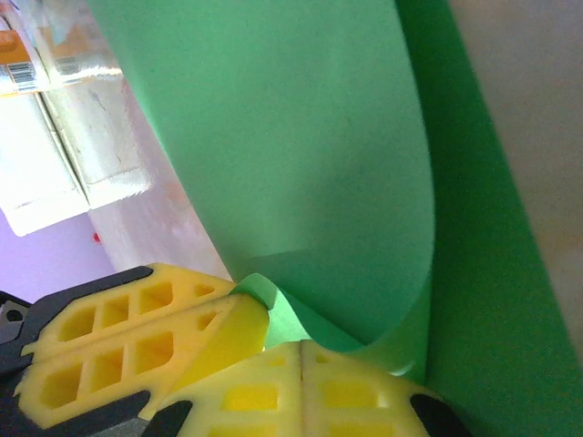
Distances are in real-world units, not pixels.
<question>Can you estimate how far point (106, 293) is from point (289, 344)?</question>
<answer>That's roughly 2.5 inches.</answer>
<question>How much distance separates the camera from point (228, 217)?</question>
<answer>It's 4.2 inches away.</answer>
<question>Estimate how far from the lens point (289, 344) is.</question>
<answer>I'd say 3.4 inches.</answer>
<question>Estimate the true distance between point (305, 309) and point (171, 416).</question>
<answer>Estimated: 1.6 inches.</answer>
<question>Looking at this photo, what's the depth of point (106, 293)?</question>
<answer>4.4 inches, roughly.</answer>
